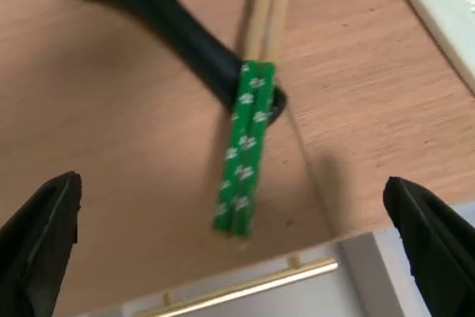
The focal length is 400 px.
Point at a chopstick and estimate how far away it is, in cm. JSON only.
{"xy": [233, 221], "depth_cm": 17.3}
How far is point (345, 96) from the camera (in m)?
0.191
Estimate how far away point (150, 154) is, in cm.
19.4
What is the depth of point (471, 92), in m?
0.182
